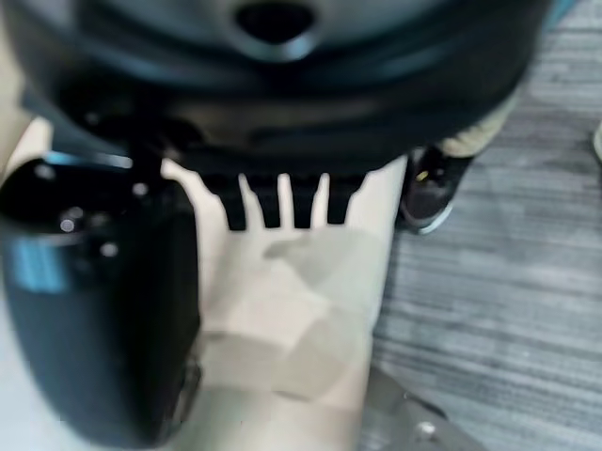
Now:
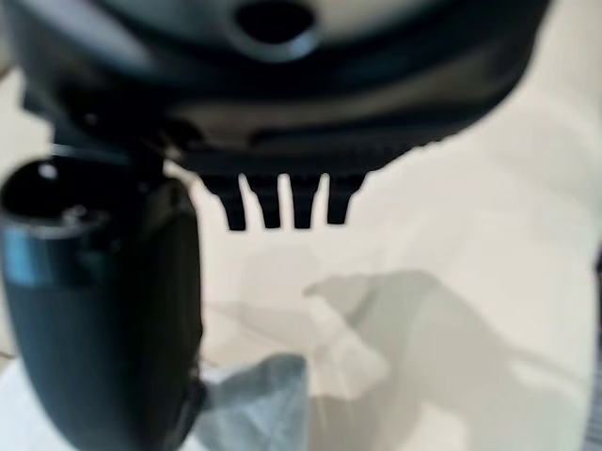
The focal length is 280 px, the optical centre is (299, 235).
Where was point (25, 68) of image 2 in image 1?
on the gripper
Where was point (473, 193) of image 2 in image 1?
hidden
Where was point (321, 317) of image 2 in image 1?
hidden
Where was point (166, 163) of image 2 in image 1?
on the gripper
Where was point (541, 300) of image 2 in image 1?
hidden
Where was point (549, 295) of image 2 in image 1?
hidden
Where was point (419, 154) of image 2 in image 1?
hidden
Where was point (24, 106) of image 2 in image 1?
on the gripper
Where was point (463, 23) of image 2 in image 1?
on the gripper
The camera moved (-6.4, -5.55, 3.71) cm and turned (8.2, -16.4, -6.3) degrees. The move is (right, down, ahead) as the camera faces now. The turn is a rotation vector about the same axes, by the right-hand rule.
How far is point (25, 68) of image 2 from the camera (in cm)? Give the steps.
Match in image 1: it moves with the camera, so can't triangulate
Estimated depth ≈ 4.9 cm
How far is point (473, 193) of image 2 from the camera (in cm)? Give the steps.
Match in image 1: hidden, so can't triangulate
Estimated depth ≈ 25.2 cm
